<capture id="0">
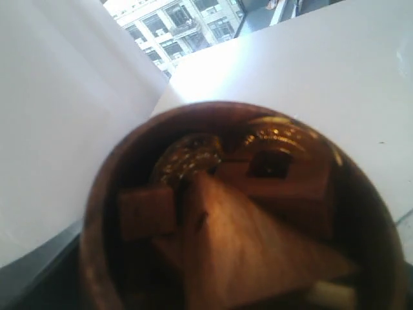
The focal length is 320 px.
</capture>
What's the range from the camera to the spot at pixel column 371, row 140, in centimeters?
34.3 centimetres.
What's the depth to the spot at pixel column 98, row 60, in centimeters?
61.9 centimetres.
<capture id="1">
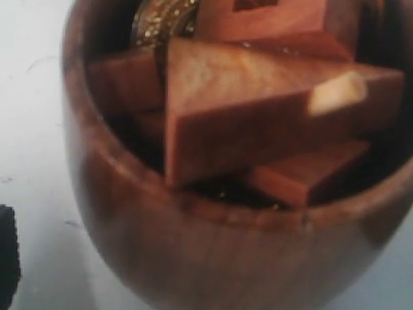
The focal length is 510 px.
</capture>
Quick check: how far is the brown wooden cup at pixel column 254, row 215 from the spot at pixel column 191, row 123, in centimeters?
1.5 centimetres.
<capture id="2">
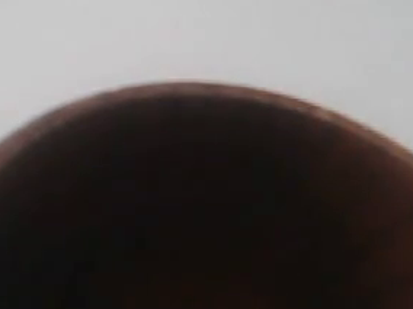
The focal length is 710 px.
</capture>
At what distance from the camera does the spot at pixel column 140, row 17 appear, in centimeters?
25.0 centimetres.
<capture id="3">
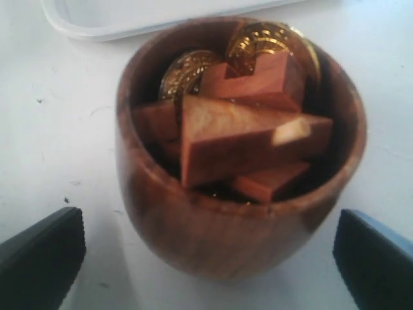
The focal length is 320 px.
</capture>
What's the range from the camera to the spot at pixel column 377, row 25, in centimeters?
24.0 centimetres.
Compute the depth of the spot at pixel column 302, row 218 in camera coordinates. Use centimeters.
7.3 centimetres.
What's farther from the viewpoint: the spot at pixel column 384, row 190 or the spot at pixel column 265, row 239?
The spot at pixel column 384, row 190.
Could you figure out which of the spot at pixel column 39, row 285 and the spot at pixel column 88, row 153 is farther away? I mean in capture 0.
The spot at pixel column 88, row 153.
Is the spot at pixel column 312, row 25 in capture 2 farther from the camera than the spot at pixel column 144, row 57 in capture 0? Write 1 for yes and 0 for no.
0
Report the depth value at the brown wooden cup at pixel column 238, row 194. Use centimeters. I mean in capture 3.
7.5 centimetres.
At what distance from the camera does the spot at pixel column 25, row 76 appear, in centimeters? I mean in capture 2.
21.5 centimetres.
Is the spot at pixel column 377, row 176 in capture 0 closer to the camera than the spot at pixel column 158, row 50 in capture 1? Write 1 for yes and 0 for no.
0
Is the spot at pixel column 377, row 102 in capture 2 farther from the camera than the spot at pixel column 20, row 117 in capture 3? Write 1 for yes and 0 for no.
1
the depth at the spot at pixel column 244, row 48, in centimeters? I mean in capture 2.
25.1 centimetres.
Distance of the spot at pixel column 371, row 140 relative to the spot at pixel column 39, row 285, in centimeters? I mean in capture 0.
35.1 centimetres.
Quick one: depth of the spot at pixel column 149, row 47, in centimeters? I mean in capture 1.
9.7 centimetres.
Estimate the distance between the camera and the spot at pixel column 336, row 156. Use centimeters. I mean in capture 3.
8.6 centimetres.
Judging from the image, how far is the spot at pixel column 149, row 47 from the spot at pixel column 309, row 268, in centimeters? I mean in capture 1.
4.9 centimetres.
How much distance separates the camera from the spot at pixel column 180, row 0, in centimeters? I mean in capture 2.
26.3 centimetres.
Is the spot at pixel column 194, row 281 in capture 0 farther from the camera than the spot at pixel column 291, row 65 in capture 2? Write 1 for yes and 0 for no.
0
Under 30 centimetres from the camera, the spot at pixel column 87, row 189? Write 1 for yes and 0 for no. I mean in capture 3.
1
